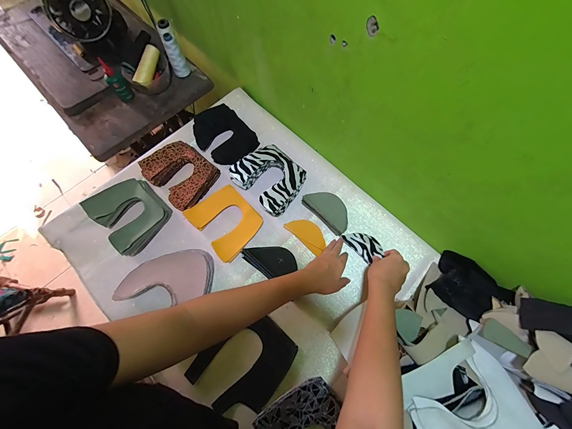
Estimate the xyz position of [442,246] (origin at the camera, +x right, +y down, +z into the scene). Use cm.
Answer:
(33.9, 7.1, 55.8)

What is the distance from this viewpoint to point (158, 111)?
734 mm

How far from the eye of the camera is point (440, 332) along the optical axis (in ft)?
1.38

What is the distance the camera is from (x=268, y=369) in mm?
498

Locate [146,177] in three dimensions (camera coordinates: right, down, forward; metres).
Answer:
(-0.336, -0.089, 0.619)

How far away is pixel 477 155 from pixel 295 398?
49.8 centimetres

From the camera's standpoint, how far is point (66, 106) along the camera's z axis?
2.322 ft

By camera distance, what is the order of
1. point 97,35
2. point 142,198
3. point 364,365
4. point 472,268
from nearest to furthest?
point 364,365 < point 472,268 < point 142,198 < point 97,35

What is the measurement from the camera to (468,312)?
1.602ft

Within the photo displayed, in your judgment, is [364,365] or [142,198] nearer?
[364,365]

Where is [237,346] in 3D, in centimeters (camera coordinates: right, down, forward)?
(-9.6, 26.4, 51.1)

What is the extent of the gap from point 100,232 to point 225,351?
15.84 inches

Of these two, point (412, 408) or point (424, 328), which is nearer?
point (412, 408)

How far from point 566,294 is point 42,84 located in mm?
1317

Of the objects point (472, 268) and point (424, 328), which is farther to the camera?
point (472, 268)

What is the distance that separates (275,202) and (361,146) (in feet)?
0.71

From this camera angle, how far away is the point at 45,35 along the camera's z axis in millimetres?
824

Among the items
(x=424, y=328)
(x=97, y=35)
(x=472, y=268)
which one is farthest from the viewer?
(x=97, y=35)

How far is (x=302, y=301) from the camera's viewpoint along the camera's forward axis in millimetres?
534

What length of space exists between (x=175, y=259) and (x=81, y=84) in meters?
0.64

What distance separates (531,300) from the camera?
429mm

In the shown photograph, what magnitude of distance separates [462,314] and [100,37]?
1.10 meters

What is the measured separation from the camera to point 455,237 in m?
0.52
